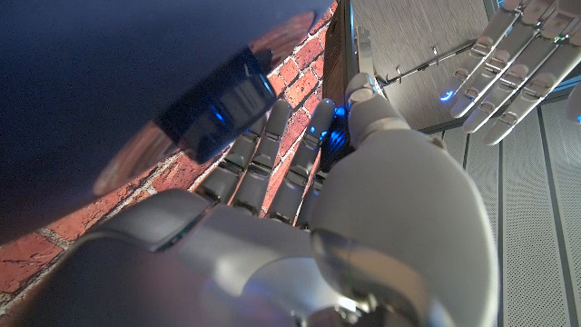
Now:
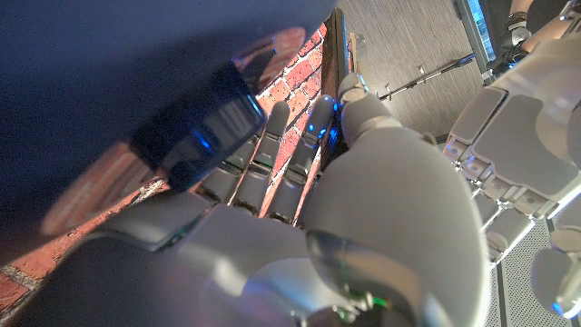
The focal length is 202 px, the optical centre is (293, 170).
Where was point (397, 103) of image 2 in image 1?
[407, 86]
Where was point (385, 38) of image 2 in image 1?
[398, 16]
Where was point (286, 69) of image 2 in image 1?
[296, 47]
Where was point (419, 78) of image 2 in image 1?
[432, 60]
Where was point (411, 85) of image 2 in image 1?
[423, 67]
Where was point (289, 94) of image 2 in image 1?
[298, 73]
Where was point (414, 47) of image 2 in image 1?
[428, 26]
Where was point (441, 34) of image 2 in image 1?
[458, 11]
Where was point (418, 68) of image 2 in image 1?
[431, 49]
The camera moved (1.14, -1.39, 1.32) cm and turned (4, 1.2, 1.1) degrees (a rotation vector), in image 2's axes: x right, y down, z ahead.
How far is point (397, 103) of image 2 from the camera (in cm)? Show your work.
Same point in image 1: (407, 86)
Lens distortion: small, but non-square pixels can throw off triangulation
Depth by eye ≈ 189.3 cm
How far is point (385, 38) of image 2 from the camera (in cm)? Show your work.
Same point in image 1: (398, 16)
Lens distortion: small, but non-square pixels can throw off triangulation
Depth by eye ≈ 166.9 cm
